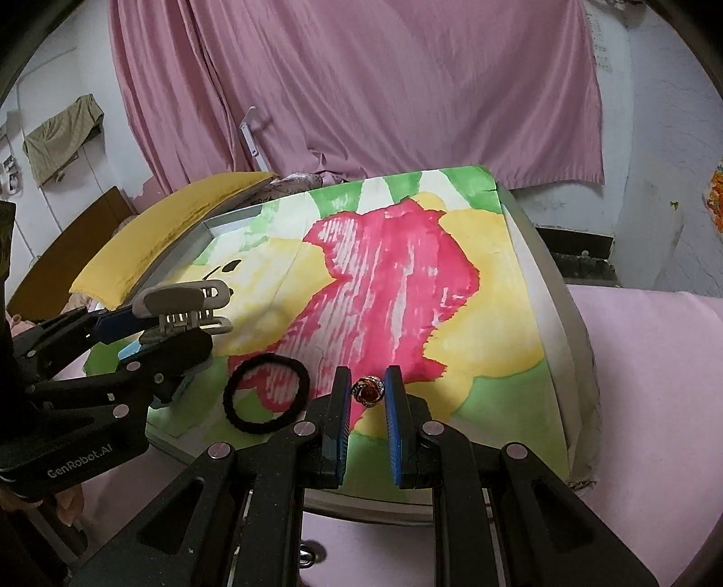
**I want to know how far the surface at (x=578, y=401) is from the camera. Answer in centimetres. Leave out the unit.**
8.5

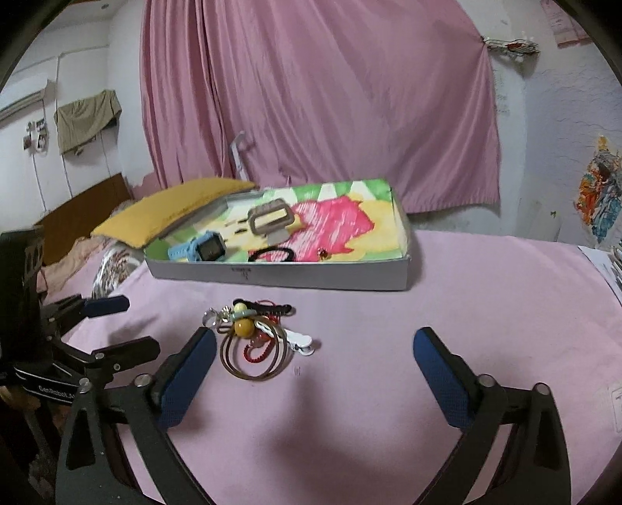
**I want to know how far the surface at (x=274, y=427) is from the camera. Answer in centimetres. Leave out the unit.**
12.6

